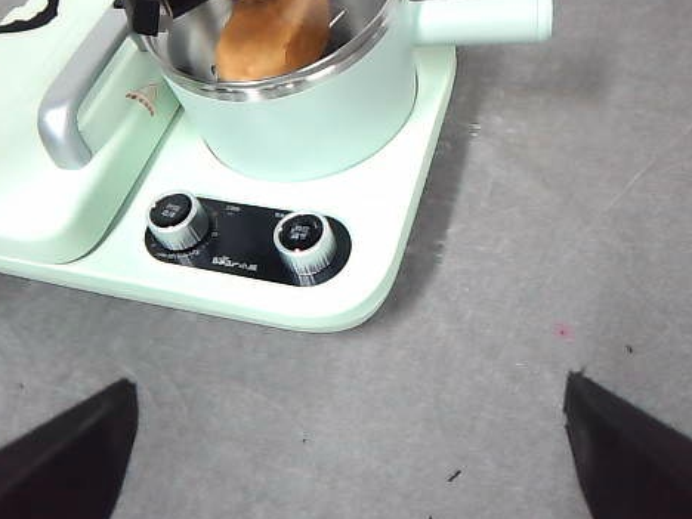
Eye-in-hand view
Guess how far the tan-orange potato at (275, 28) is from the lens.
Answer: 393 mm from the camera.
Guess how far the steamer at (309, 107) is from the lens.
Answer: 374 mm from the camera.
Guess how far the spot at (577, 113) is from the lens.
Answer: 488 mm from the camera.
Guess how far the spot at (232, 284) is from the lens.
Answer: 395 mm from the camera.
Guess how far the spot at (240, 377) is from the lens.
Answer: 421 mm from the camera.
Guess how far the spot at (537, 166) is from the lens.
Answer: 469 mm from the camera.
